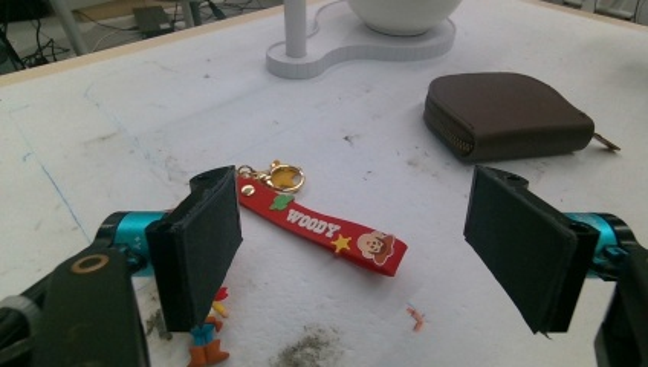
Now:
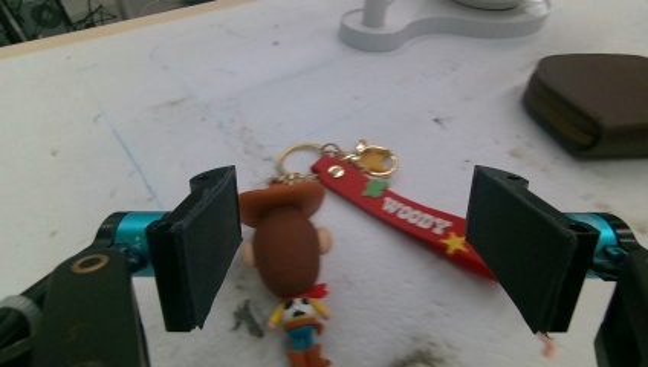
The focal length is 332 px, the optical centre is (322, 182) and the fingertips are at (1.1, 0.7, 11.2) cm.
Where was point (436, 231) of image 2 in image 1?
[328, 235]
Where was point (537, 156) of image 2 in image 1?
[431, 163]
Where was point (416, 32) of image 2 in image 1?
[336, 60]
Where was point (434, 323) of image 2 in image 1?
[324, 313]
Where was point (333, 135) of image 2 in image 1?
[252, 157]
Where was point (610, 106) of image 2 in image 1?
[483, 117]
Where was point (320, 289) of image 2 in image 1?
[222, 293]
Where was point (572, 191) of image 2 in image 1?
[457, 192]
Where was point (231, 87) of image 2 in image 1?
[161, 120]
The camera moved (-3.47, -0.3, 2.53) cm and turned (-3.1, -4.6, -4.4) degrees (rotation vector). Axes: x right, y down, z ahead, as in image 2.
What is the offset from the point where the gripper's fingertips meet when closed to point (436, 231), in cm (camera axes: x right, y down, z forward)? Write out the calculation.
Match in image 1: (328, 235)
Lens distortion: small
Corrected for the turn = (328, 235) rotated by (3.1, 4.6, 4.4) degrees = (351, 218)
Parallax in x = 351 - 436 = -85 px
Pixels from centre = 351 - 322 = 29 px
Depth = (focal length · move right - pixels from centre · move ahead) / parallax = (332 · (-3.47) - 29 · 2.53) / (-85) = (-1152.04 - 73.37) / (-85) = -1225.41 / (-85) = 14.4 cm
Right of the camera = (x - centre x) · depth / focal length = (436 - 322) · 14.4 / 332 = 4.9 cm
Down from the camera = (y - centre y) · depth / focal length = (231 - 182) · 14.4 / 332 = 2.1 cm
Offset = (right, down, depth) - fingertips = (4.9, 2.1, 14.4) - (1.1, 0.7, 11.2) = (3.8, 1.4, 3.2) cm
Would the fingertips close on that exact spot? no
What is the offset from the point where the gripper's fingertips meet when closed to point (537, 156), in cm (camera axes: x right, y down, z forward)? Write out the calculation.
Match in image 1: (431, 163)
Lens distortion: small
Corrected for the turn = (431, 163) rotated by (3.1, 4.6, 4.4) degrees = (464, 154)
Parallax in x = 464 - 537 = -73 px
Pixels from centre = 464 - 322 = 142 px
Depth = (focal length · move right - pixels from centre · move ahead) / parallax = (332 · (-3.47) - 142 · 2.53) / (-73) = (-1152.04 - 359.26) / (-73) = -1511.3 / (-73) = 20.7 cm
Right of the camera = (x - centre x) · depth / focal length = (537 - 322) · 20.7 / 332 = 13.4 cm
Down from the camera = (y - centre y) · depth / focal length = (156 - 182) · 20.7 / 332 = -1.6 cm
Offset = (right, down, depth) - fingertips = (13.4, -1.6, 20.7) - (1.1, 0.7, 11.2) = (12.3, -2.3, 9.5) cm
Would the fingertips close on that exact spot? no
